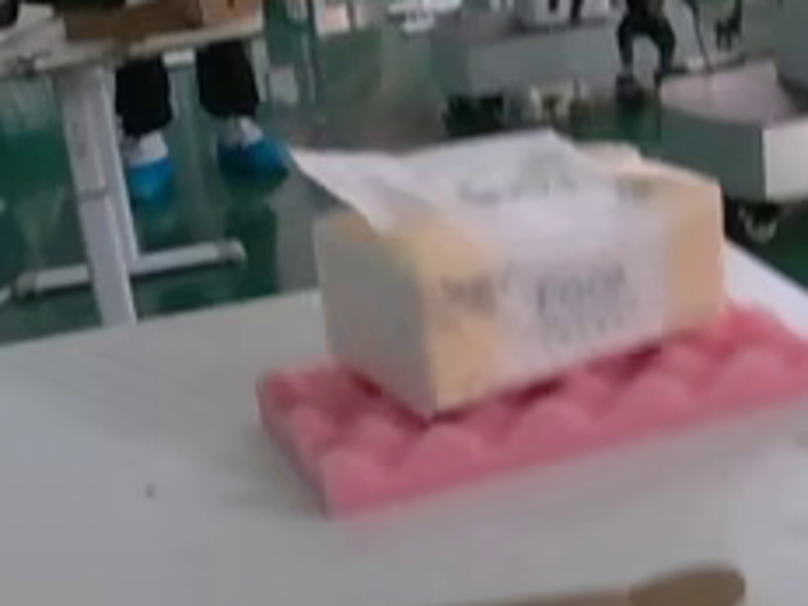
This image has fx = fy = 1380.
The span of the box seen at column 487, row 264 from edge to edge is 17.5 centimetres.
